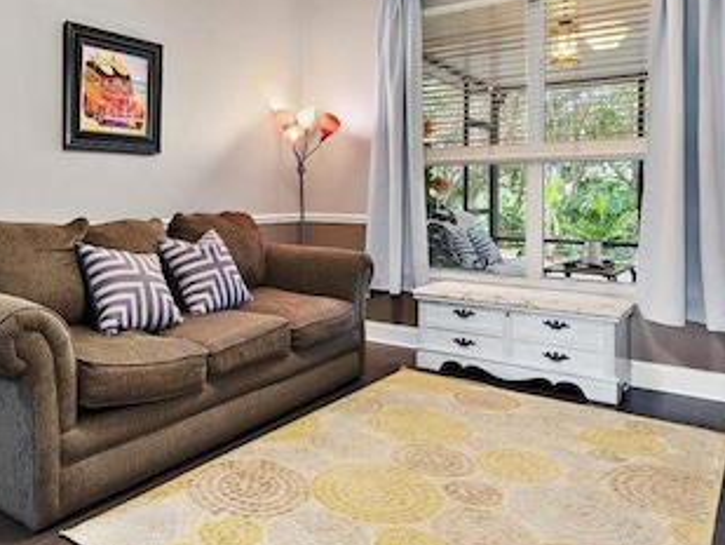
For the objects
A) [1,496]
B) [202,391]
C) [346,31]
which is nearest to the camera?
[1,496]

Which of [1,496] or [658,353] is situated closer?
[1,496]

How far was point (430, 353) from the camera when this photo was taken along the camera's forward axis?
150 inches

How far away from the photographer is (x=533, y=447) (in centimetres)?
279

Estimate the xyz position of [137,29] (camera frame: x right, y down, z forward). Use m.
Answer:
(-1.24, -1.34, 3.23)

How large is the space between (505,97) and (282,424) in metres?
2.42

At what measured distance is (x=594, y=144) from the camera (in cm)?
375

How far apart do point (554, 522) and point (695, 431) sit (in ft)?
3.92

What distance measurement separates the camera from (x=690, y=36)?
336 centimetres

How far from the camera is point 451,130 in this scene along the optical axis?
13.8ft

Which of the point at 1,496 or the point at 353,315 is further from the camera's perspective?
the point at 353,315

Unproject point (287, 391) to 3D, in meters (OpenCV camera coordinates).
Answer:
(-0.36, 0.53, 2.95)

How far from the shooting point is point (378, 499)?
2.27m

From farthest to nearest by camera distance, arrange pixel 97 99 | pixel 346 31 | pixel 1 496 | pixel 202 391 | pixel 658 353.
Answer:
1. pixel 346 31
2. pixel 658 353
3. pixel 97 99
4. pixel 202 391
5. pixel 1 496

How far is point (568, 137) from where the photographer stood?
12.6 ft

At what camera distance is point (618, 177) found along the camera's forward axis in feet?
12.4

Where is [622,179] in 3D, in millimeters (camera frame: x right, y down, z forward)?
(1427, -545, 3763)

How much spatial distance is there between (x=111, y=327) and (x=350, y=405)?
4.08 ft

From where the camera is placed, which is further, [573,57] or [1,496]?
[573,57]

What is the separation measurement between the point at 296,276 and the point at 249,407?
1.03 metres

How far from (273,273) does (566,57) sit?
213cm

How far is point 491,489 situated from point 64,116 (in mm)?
2474

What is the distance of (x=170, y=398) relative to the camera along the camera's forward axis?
2256 millimetres
